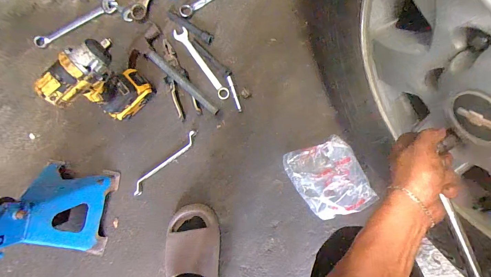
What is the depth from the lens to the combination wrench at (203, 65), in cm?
67.3
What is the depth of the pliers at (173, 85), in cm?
66.0
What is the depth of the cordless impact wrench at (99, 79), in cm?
54.8
